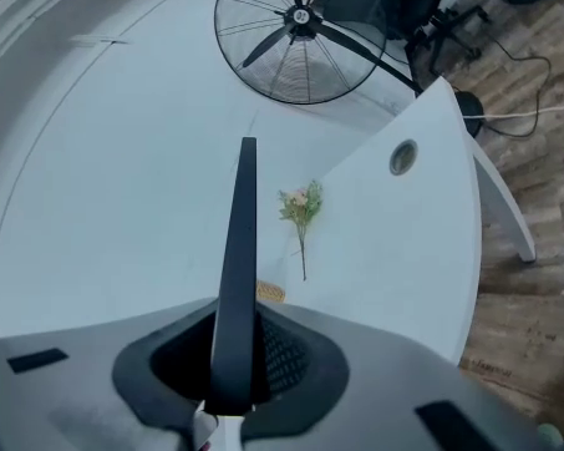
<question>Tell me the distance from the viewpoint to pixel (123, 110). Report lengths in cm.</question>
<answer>It's 55.7 cm away.</answer>
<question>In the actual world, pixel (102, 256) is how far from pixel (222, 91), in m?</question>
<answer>~0.875 m</answer>
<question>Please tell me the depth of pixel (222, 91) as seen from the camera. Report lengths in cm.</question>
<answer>70.3 cm or so.</answer>
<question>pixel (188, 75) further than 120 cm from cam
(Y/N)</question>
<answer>N</answer>
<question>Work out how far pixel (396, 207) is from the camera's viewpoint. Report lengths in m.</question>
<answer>Roughly 0.291 m.</answer>
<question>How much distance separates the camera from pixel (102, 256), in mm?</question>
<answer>Roughly 509 mm from the viewpoint.</answer>
